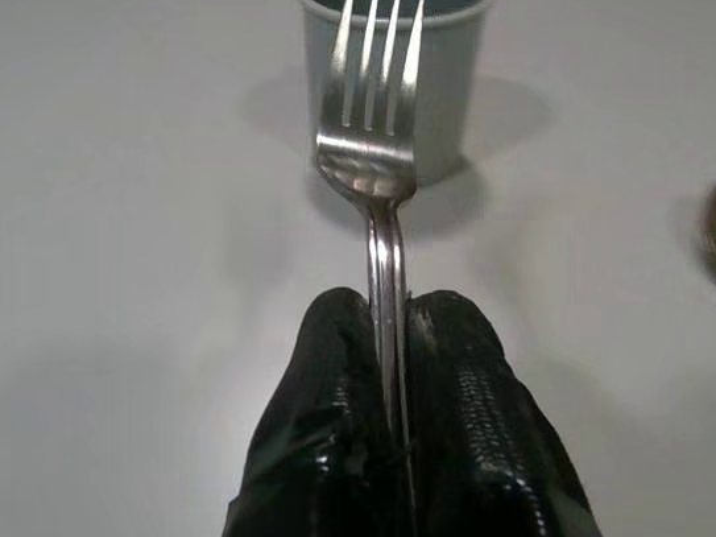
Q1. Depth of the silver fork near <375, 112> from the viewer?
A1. 13.1 centimeters.

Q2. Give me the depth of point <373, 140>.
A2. 12.8 centimeters.

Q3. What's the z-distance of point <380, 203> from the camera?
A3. 11.9 centimeters.

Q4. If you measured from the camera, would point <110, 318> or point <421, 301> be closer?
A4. Point <421, 301>.

